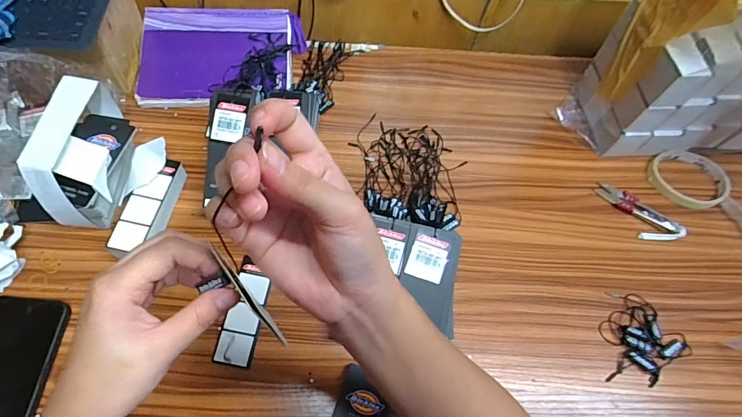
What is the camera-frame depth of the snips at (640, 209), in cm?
48.3
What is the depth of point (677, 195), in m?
0.491
